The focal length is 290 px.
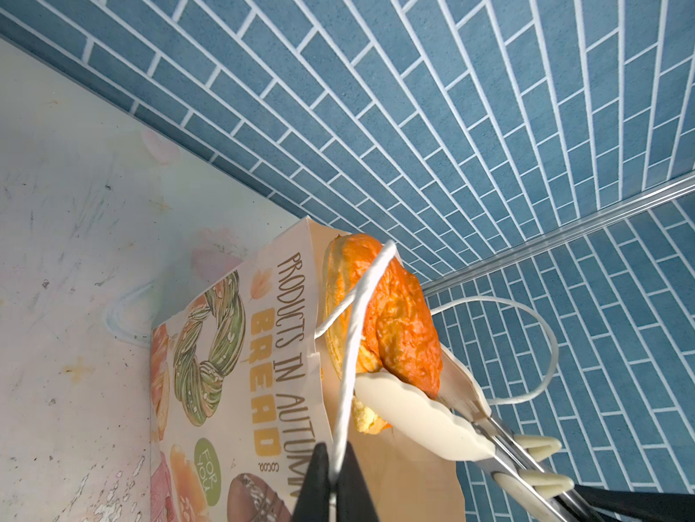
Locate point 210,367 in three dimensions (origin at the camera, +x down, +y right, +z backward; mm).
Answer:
(79, -109, -224)

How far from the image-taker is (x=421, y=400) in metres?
0.147

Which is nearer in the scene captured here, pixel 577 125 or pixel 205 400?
pixel 205 400

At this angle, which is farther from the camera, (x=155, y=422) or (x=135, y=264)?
(x=135, y=264)

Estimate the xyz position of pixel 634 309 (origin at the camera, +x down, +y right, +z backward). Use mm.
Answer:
(107, 666, -702)

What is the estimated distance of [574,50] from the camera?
45.1 centimetres

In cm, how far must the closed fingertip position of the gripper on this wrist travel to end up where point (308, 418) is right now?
5.7

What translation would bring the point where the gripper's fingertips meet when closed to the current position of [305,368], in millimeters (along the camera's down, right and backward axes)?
(-2, -18, -63)

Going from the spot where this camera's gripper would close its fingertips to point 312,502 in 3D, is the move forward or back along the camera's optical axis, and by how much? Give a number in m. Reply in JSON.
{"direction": "back", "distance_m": 0.026}

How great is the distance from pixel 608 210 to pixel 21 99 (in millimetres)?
1127

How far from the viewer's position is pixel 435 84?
1.541ft

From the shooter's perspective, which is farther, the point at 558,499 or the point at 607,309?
the point at 607,309

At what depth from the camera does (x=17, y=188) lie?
0.285 m

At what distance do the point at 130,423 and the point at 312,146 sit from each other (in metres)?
0.455

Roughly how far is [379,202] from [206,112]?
0.372 meters

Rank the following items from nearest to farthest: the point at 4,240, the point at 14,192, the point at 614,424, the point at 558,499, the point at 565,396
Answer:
the point at 558,499
the point at 4,240
the point at 14,192
the point at 614,424
the point at 565,396

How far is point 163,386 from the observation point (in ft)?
0.916

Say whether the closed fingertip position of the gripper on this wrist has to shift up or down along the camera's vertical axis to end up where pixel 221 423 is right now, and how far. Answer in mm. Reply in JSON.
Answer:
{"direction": "down", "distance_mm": 50}

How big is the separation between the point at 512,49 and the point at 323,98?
0.278 m

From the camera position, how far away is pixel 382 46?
16.40 inches

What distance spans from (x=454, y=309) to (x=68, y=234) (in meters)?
0.924

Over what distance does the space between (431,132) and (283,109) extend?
0.259 m

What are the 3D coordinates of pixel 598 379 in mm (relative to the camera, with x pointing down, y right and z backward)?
(261, 590, -697)

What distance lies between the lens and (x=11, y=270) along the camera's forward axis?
10.16 inches

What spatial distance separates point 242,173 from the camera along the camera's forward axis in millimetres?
559

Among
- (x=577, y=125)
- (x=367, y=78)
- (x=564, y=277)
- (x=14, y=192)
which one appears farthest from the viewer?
(x=564, y=277)

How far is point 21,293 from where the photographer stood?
0.257m
